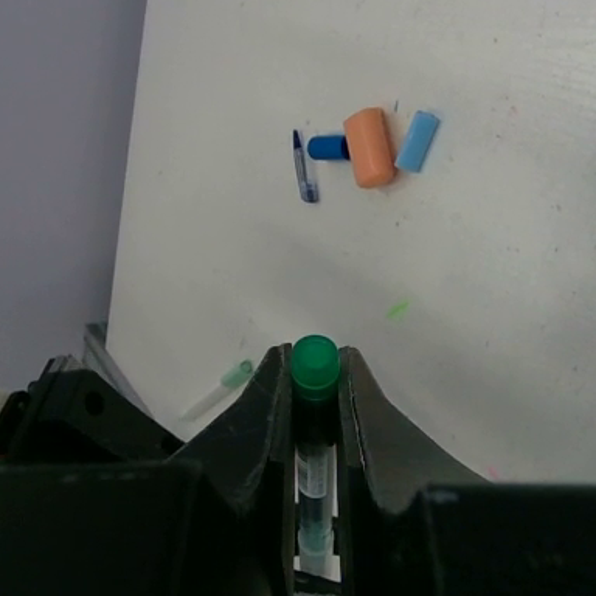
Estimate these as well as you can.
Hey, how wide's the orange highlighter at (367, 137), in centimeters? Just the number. 2.1
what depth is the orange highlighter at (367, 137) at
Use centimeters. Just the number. 32.7
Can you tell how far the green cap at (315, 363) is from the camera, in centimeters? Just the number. 11.5
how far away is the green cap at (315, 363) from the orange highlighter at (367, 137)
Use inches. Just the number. 9.0
